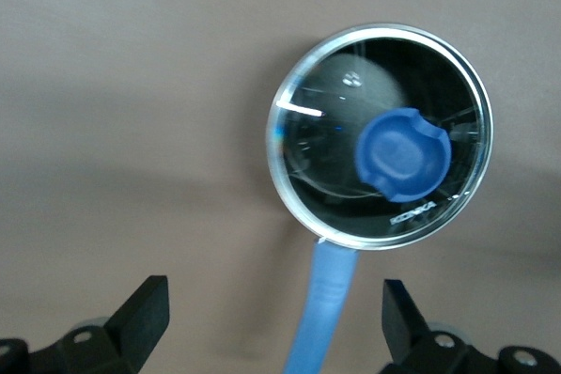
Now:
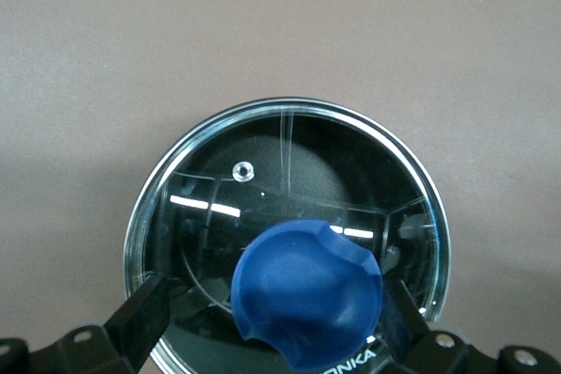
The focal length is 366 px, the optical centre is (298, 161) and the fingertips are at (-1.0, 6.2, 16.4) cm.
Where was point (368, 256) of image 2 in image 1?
[443, 132]
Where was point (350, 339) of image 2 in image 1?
[425, 185]
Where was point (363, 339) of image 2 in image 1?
[433, 186]
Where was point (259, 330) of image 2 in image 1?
[370, 177]
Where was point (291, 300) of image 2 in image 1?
[392, 161]
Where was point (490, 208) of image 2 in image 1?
[526, 115]
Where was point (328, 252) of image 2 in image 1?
[415, 130]
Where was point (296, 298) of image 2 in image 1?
[395, 160]
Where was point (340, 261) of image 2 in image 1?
[423, 136]
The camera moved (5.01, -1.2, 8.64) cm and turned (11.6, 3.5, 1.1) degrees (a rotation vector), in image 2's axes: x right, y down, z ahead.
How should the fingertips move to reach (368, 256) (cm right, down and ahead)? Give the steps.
In image 1: (443, 132)
Lens distortion: small
Corrected for the turn = (443, 132) rotated by (-11.6, -3.5, -1.1) degrees = (418, 204)
Shift in y = 204 - 256 = -52 px
Pixels from centre = 204 - 161 = 43 px
Depth = (focal length * move down - pixels from centre * move ahead) / shift = (366 * (-1.2) - 43 * 8.64) / (-52) = (-439.2 - 371.52) / (-52) = -810.72 / (-52) = 15.6 cm
Right of the camera = (x - centre x) * depth / focal length = (368 - 298) * 15.6 / 366 = 3.0 cm
Down from the camera = (y - centre y) * depth / focal length = (256 - 161) * 15.6 / 366 = 4.0 cm
Offset = (right, down, depth) - fingertips = (3.0, 4.0, 15.6) - (-1.0, 6.2, 16.4) = (4.0, -2.2, -0.8) cm
Between the fingers? no
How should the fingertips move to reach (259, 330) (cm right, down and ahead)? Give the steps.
In image 1: (370, 177)
Lens distortion: small
Corrected for the turn = (370, 177) rotated by (-11.6, -3.5, -1.1) degrees = (350, 251)
Shift in x = 350 - 259 = 91 px
Pixels from centre = 350 - 298 = 52 px
Depth = (focal length * move right - pixels from centre * move ahead) / shift = (366 * 5.01 - 52 * 8.64) / 91 = (1833.66 - 449.28) / 91 = 1384.38 / 91 = 15.2 cm
Right of the camera = (x - centre x) * depth / focal length = (259 - 298) * 15.2 / 366 = -1.6 cm
Down from the camera = (y - centre y) * depth / focal length = (330 - 161) * 15.2 / 366 = 7.0 cm
Offset = (right, down, depth) - fingertips = (-1.6, 7.0, 15.2) - (-1.0, 6.2, 16.4) = (-0.6, 0.8, -1.2) cm
Between the fingers? yes
